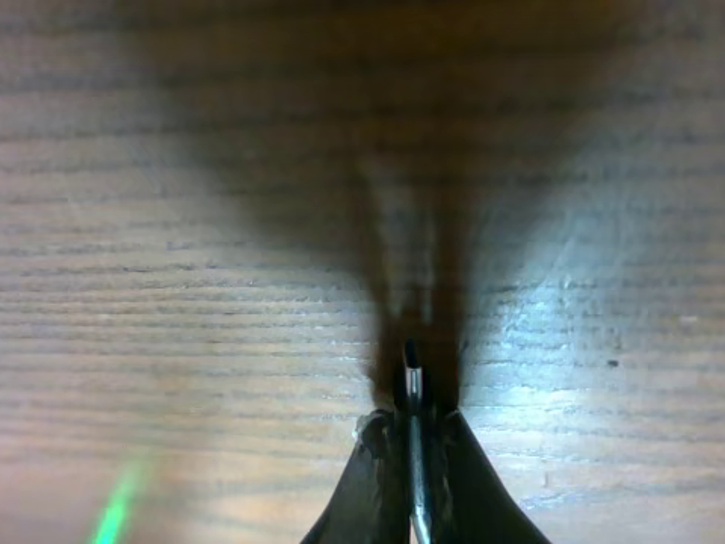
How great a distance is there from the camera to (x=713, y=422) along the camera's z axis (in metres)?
0.085

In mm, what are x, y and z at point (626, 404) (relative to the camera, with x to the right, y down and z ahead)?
(47, 24, 84)

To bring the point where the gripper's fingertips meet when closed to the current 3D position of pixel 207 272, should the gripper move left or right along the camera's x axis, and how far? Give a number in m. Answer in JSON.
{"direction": "left", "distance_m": 0.030}

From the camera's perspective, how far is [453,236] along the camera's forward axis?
6.2 cm

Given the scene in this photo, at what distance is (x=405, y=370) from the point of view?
8.4 centimetres

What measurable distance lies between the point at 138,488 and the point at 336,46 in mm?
146

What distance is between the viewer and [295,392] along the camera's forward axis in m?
0.095

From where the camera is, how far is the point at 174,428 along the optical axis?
0.114m

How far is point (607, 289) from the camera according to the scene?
0.064m

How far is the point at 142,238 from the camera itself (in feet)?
0.227

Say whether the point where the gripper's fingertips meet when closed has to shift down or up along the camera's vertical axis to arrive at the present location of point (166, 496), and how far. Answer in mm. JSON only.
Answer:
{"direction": "down", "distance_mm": 33}

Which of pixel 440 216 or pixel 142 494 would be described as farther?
pixel 142 494

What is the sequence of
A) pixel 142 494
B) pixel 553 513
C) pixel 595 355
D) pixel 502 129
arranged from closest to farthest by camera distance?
pixel 502 129 < pixel 595 355 < pixel 553 513 < pixel 142 494

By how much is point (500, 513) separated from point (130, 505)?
144 millimetres

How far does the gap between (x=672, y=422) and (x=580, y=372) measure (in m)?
0.026

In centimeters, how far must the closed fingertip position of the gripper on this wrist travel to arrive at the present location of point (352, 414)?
1.2

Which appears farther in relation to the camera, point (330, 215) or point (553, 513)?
point (553, 513)

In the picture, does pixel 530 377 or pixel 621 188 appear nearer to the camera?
pixel 621 188

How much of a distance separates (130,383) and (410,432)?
0.188 ft

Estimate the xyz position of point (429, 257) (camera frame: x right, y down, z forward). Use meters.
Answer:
(0.009, -0.002, 0.065)

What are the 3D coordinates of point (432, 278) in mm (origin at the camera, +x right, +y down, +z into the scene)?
(10, 1, 68)

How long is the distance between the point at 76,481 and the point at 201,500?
0.036m

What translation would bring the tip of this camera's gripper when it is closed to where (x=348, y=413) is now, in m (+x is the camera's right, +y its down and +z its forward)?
(-0.010, -0.006, 0.004)

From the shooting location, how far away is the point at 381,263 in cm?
6.7

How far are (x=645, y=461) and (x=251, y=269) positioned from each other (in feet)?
0.299

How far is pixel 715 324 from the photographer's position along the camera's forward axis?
0.218 feet

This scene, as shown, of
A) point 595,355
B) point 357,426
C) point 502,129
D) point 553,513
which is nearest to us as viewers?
point 502,129
